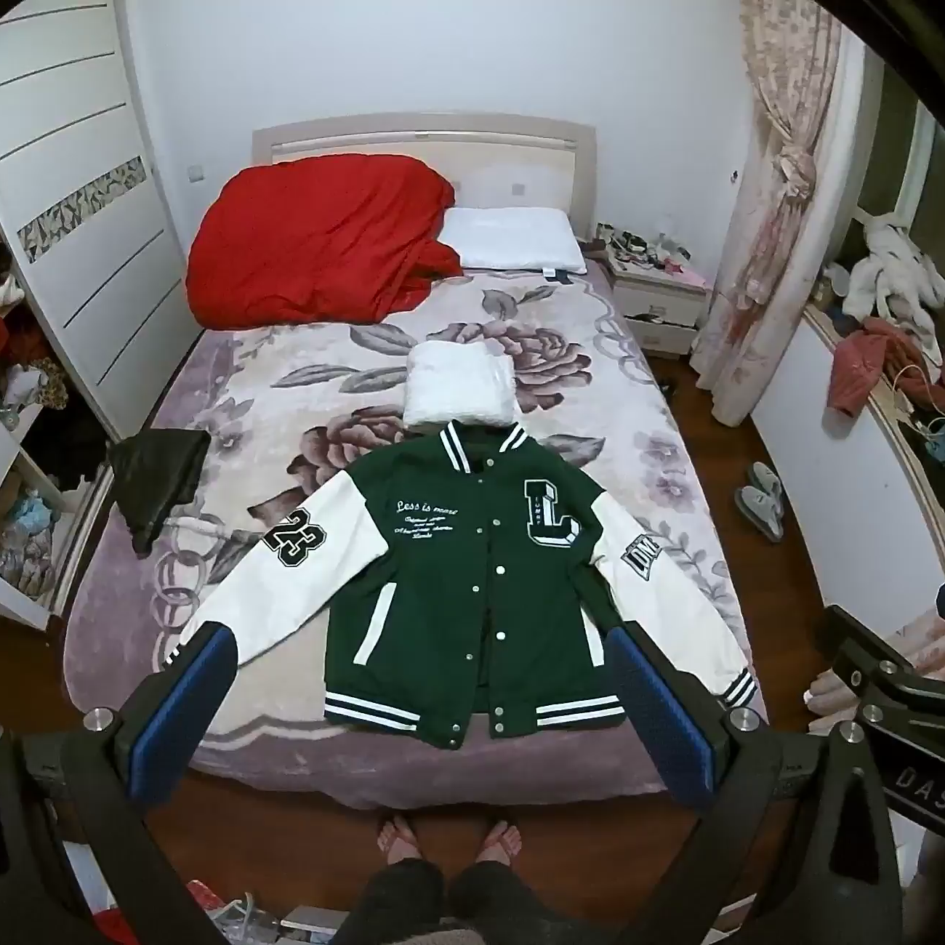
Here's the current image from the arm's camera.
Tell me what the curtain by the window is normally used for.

Blocking light and giving privacy

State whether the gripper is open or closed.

The gripper is open, with its two jaws spread wide apart.

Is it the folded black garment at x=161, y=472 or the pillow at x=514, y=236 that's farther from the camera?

Comparing the pillow at x=514, y=236 and the folded black garment at x=161, y=472, the more distant object is the pillow.

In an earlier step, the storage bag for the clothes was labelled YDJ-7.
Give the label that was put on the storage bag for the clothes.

The storage bag was labelled YDJ-7.

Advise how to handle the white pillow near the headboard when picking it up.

Grip it firmly by an edge or corner and lift it gently, since it is soft and will sag.

